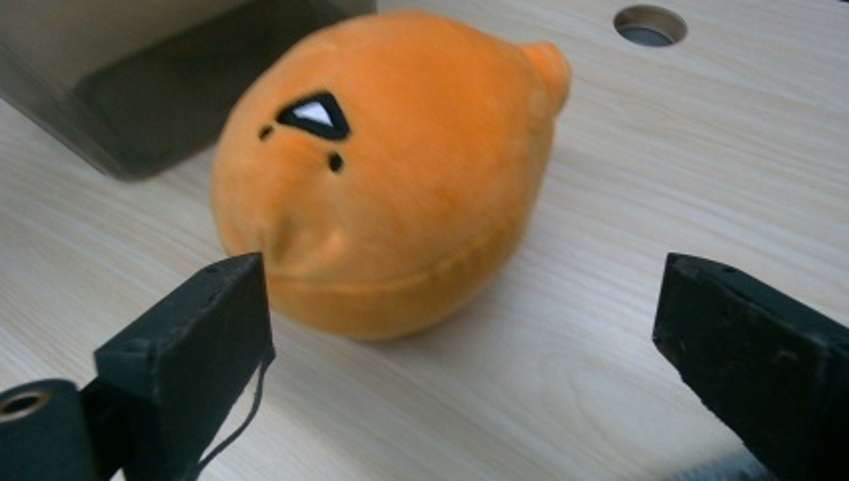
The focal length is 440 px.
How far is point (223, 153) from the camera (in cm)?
14.5
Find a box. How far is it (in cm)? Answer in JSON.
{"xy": [169, 69], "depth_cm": 21.9}
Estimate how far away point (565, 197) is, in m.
0.236
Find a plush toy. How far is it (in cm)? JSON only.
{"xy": [391, 171], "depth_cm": 12.7}
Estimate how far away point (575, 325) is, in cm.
19.9
